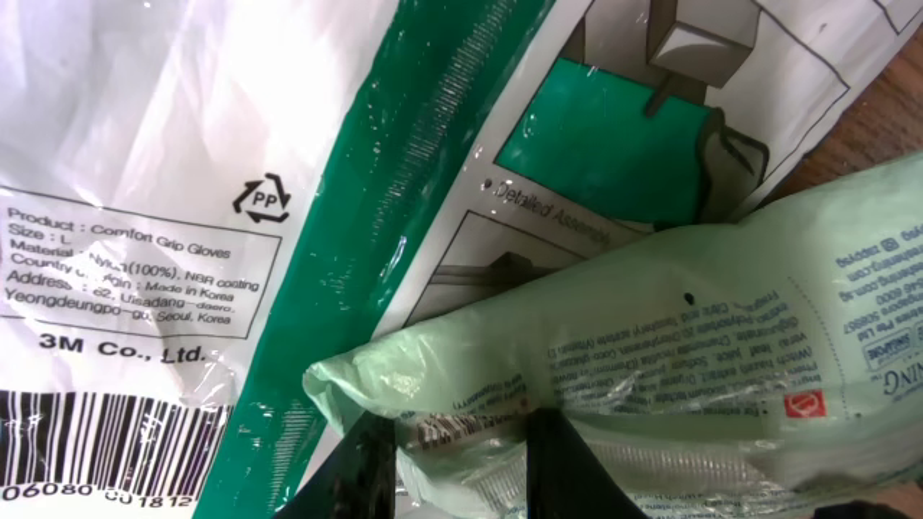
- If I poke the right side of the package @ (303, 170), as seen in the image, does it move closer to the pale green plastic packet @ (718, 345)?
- No
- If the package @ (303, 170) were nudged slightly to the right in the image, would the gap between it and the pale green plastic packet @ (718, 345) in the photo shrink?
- Yes
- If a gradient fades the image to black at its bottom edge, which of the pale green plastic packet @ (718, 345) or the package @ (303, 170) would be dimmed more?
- The pale green plastic packet
